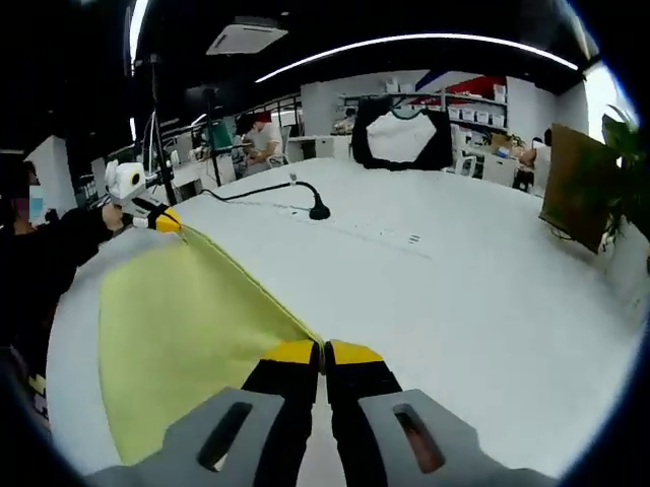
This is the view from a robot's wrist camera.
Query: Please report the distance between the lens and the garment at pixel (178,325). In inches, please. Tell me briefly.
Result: 6.7 inches, roughly.
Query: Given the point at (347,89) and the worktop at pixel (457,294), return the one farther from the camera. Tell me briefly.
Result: The point at (347,89), by depth.
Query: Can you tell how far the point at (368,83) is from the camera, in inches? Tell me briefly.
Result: Approximately 169.8 inches.
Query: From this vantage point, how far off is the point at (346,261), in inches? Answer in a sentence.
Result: The camera is 10.1 inches from the point at (346,261).
